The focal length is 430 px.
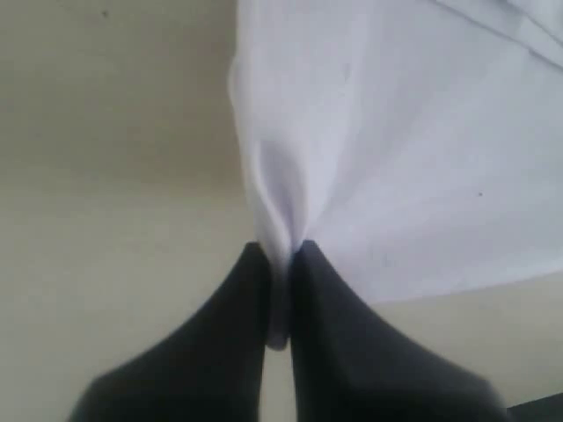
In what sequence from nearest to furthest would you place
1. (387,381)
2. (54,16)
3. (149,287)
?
(387,381)
(54,16)
(149,287)

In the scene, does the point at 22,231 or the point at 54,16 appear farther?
the point at 22,231

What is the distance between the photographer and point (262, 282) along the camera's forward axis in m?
0.105

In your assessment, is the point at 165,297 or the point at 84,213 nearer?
the point at 84,213

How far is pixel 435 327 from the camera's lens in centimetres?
26.6

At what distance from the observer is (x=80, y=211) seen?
0.145 m

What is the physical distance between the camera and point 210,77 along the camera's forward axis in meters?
0.145

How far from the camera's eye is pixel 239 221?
175mm

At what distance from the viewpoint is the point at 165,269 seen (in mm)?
170

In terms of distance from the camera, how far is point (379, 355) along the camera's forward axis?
0.225 feet

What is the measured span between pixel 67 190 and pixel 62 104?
2.8 centimetres

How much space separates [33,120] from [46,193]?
0.078ft

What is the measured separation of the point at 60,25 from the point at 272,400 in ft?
0.663

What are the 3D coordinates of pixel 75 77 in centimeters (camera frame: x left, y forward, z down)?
(6.0, 12.8, -3.3)

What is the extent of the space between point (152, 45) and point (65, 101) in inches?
1.21

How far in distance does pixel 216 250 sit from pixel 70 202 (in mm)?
58

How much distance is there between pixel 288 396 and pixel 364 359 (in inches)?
7.53

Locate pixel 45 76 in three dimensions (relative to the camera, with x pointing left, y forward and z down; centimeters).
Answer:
(6.7, 12.4, -3.3)

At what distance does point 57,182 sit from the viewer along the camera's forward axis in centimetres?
13.8

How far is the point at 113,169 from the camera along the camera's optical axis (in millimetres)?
144

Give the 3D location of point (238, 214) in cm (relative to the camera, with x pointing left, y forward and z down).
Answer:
(1.6, 17.3, 0.9)

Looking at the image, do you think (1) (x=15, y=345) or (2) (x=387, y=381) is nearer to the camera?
(2) (x=387, y=381)

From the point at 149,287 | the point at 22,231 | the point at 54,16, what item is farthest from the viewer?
the point at 149,287
